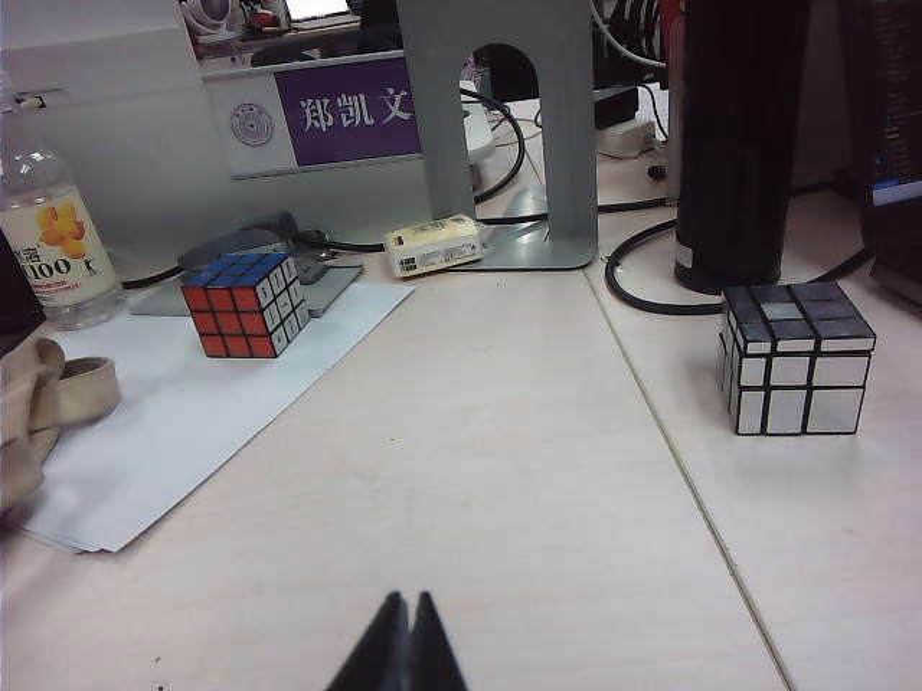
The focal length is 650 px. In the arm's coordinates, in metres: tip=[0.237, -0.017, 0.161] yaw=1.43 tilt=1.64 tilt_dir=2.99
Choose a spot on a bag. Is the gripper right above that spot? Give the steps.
Bag: pixel (52, 395)
Where the gripper would land: below the picture
Error right in the picture ~ -0.273 m
Error up in the picture ~ 0.273 m
Picture right, in the arm's axes = (cos(yaw), sin(yaw)) = (cos(1.43), sin(1.43)) = (0.140, 0.990)
Picture up, in the arm's axes = (-sin(yaw), cos(yaw)) = (-0.990, 0.140)
Move = error right * picture right + error up * picture up = -0.273 * (0.140, 0.990) + 0.273 * (-0.990, 0.140) = (-0.308, -0.232) m
New position = tip + move = (0.237, -0.017) + (-0.308, -0.232) = (-0.071, -0.249) m
Length of the move = sqrt((-0.308)**2 + (-0.232)**2) = 0.386 m
Lined up (within 0.02 m)? 0.386 >= 0.02, so no
